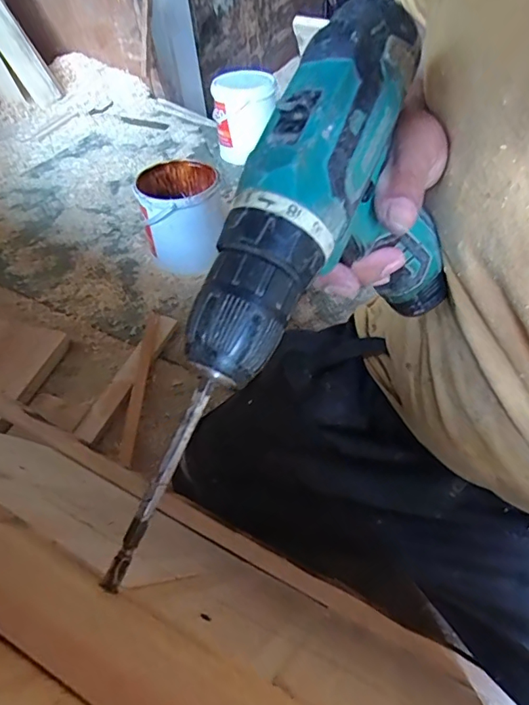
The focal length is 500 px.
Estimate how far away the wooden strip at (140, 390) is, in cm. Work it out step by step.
Endpoints: (155, 313), (123, 465)
True span ~ 28.4 cm
Apparent span = sqrt((155 - 123)**2 + (465 - 313)**2) = 155 px
Depth = focal length * true span / apparent span = 500 * 28.4 / 155 = 91.6 cm
